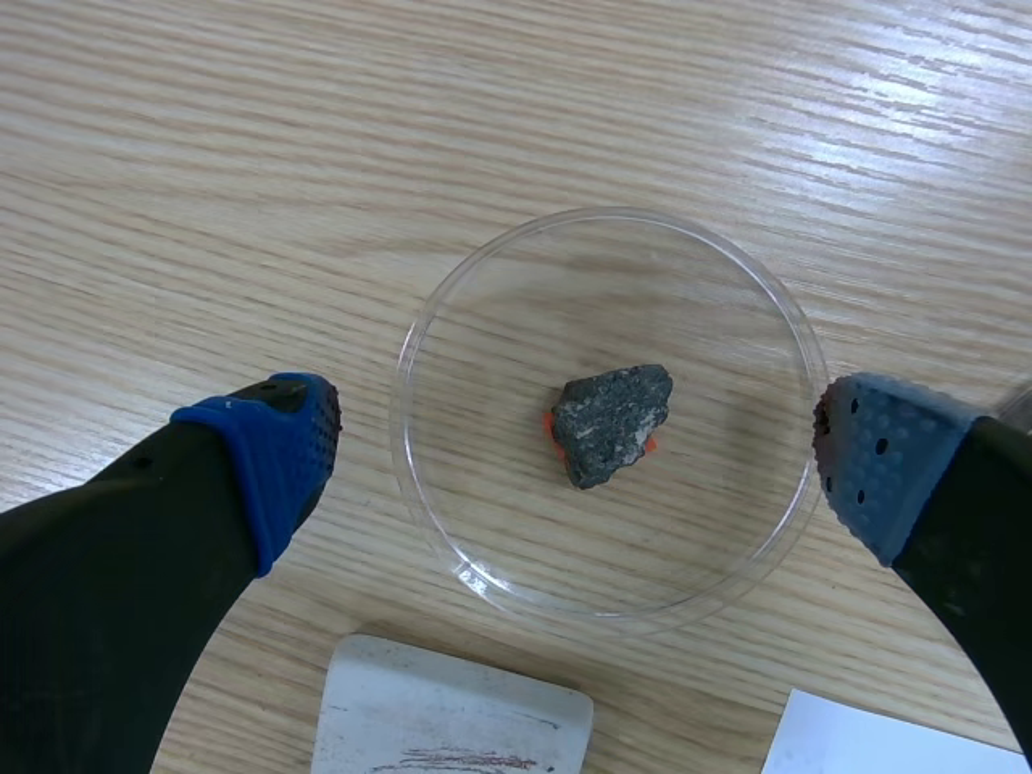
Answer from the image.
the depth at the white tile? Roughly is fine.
15 centimeters
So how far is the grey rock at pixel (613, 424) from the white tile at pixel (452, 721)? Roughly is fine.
8 centimeters
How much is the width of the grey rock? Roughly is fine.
3 centimeters
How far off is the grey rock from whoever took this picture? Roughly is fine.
13 centimeters
